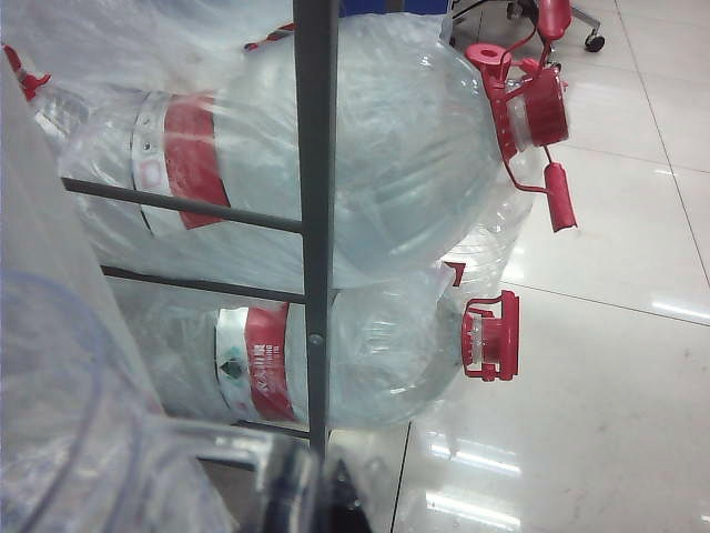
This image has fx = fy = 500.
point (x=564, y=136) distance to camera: 42.5 centimetres
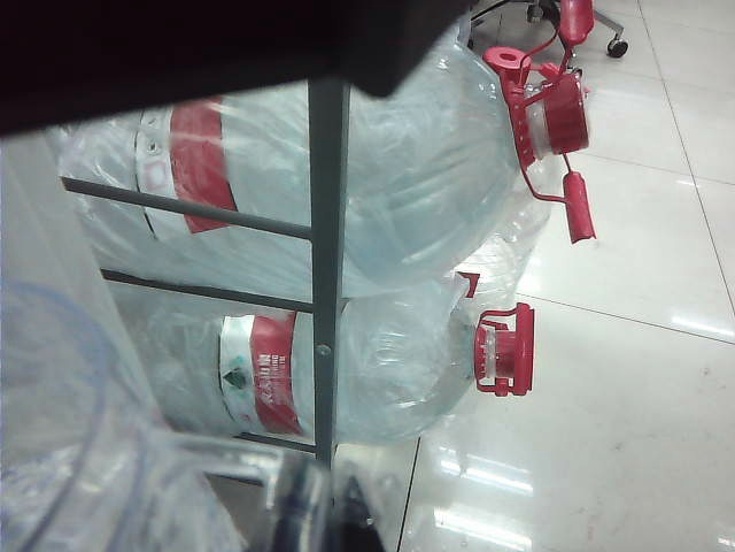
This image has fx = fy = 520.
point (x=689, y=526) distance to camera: 77.7 centimetres
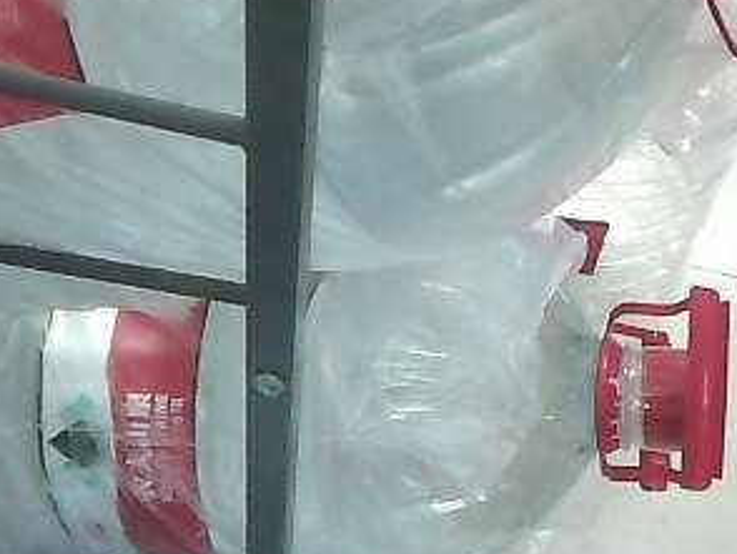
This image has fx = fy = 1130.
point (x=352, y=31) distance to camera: 38.6 centimetres
